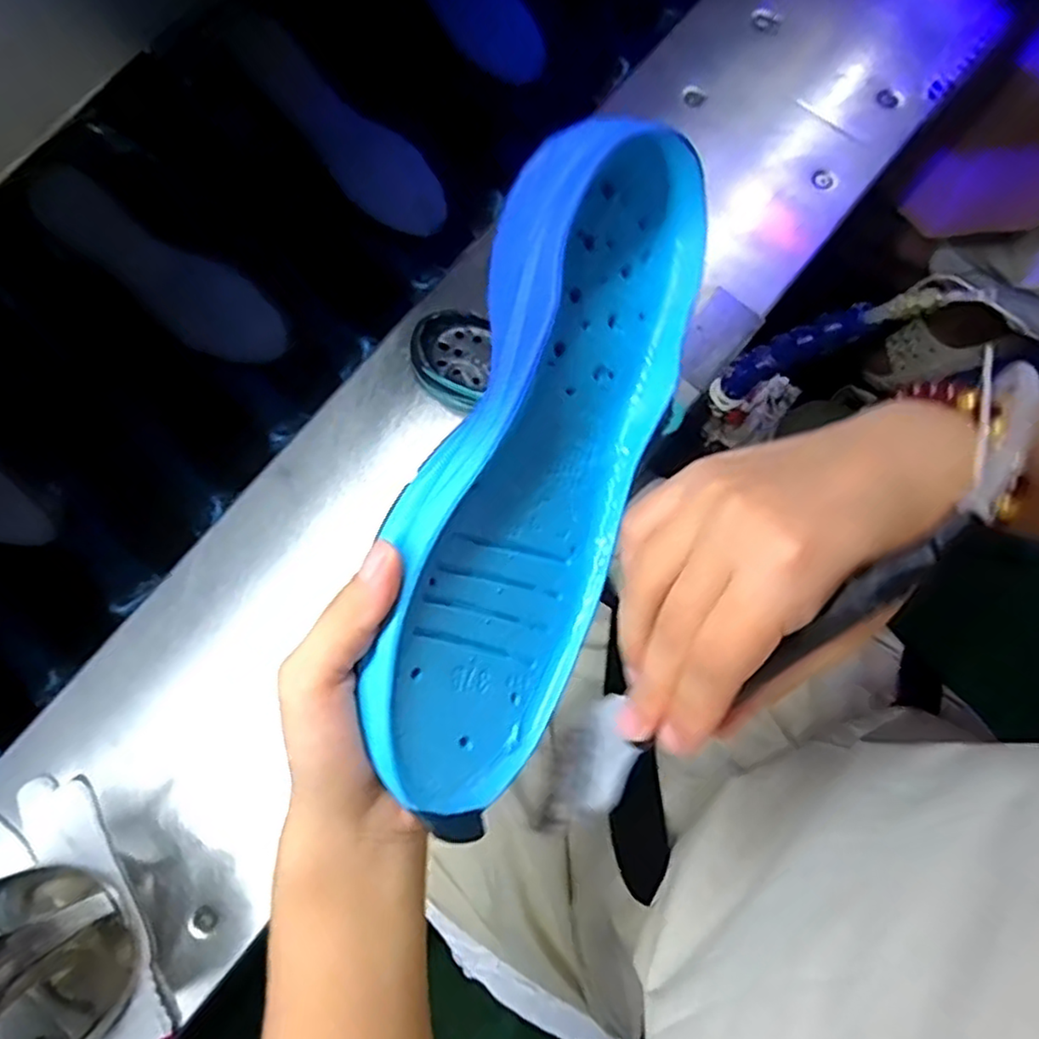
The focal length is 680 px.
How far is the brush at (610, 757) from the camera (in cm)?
21.7
